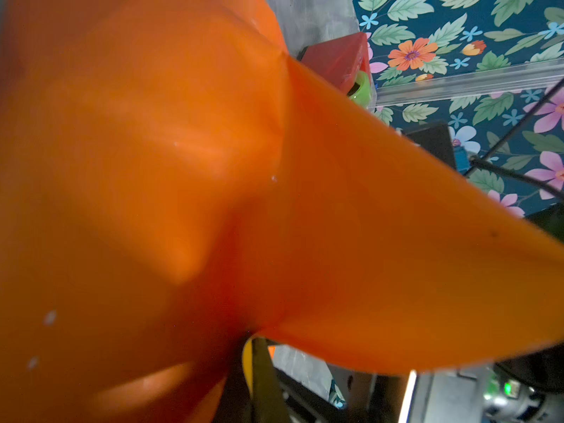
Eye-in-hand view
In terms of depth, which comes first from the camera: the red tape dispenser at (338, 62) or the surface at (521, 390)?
The surface at (521, 390), by the look of it.
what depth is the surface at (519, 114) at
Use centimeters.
55.3cm, roughly.
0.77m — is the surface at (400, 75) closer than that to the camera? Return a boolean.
True
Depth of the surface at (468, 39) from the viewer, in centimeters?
Looks like 49.7cm.
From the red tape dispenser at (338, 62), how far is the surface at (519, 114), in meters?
About 0.539m.
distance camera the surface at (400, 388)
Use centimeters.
The camera is 9.6cm from the surface at (400, 388).
